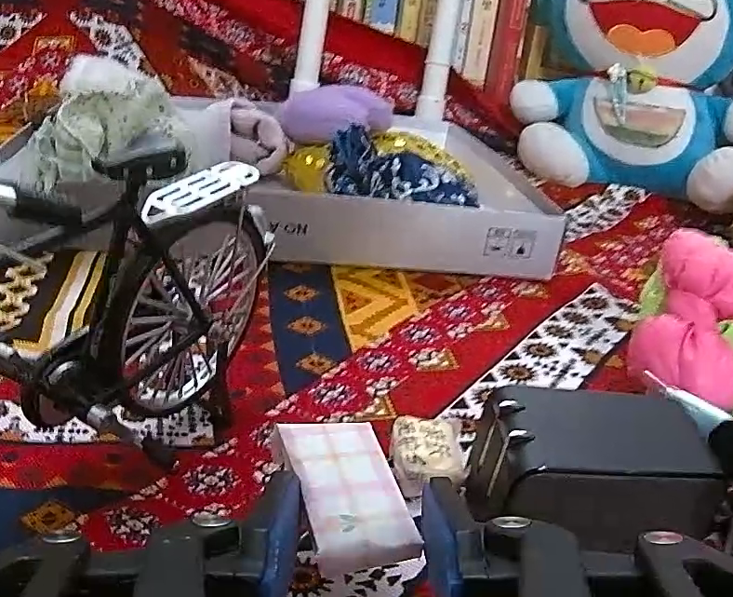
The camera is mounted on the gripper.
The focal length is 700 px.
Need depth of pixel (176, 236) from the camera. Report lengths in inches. 7.2 in
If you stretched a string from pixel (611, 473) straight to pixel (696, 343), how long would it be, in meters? 0.095 m
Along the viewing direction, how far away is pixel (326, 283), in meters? 0.321 m
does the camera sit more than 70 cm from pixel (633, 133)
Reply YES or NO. NO
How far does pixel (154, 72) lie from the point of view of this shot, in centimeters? 53.1 cm
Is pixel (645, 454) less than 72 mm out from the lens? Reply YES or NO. NO
